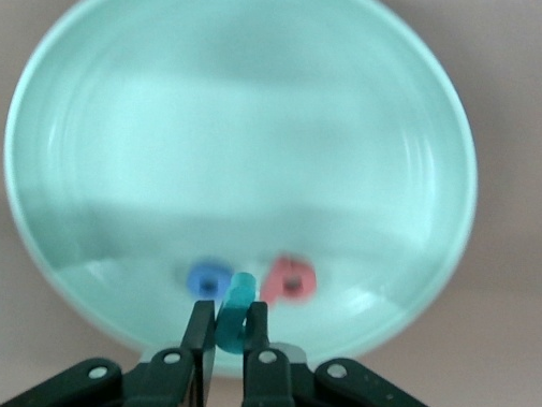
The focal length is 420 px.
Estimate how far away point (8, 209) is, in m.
0.212
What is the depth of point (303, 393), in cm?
10.8
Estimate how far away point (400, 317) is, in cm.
19.5
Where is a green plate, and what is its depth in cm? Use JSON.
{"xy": [71, 67], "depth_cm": 16.1}
